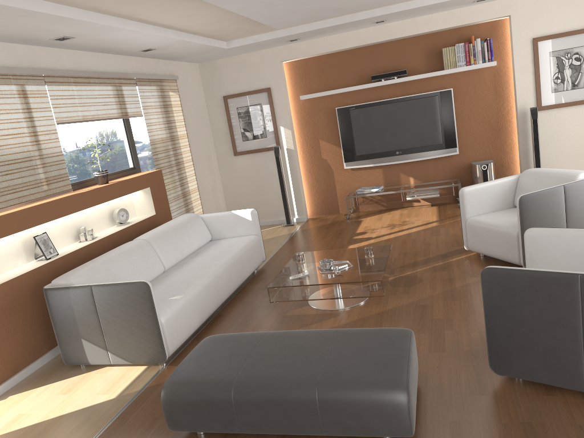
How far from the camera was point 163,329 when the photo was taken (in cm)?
352

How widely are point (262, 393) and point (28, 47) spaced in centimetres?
362

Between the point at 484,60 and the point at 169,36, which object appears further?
the point at 484,60

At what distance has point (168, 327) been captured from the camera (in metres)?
3.56

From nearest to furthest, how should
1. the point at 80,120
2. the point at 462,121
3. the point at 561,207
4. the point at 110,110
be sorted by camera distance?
the point at 561,207, the point at 80,120, the point at 110,110, the point at 462,121

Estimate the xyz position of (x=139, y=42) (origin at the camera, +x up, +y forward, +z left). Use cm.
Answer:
(175, 502, 151)

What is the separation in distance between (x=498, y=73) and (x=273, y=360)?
553 cm

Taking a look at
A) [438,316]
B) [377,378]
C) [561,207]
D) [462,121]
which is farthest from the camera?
[462,121]

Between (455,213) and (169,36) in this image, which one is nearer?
(169,36)

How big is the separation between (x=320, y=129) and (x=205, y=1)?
11.4 feet

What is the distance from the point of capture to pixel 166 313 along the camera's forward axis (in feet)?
11.7

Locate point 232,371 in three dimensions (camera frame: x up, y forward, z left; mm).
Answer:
(-790, 2618, 306)

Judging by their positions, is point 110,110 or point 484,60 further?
point 484,60

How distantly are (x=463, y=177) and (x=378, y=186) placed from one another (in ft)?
3.88

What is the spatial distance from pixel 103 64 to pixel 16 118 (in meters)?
1.45

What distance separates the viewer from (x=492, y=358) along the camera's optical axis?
107 inches

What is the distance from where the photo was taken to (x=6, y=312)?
12.2 ft

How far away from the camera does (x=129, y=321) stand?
3.50 metres

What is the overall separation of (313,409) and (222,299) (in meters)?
2.16

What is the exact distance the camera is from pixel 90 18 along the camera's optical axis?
3862 mm

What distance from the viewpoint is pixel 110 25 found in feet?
13.5

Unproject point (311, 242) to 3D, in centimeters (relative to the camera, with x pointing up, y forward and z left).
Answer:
(-29, 628, -24)

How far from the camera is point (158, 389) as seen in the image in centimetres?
327
